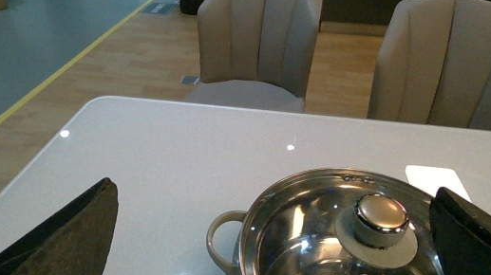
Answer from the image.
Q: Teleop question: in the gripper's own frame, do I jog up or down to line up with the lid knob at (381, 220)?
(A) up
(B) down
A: (B)
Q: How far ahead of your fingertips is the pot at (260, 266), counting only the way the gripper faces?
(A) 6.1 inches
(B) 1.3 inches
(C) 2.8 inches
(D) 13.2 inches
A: (A)
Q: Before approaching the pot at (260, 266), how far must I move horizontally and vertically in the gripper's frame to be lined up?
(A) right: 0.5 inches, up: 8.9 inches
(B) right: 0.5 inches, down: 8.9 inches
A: (B)
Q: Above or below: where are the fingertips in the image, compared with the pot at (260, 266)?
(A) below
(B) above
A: (B)
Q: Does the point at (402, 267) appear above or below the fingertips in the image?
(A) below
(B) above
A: (A)
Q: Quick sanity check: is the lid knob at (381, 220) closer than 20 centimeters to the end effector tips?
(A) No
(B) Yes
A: (A)
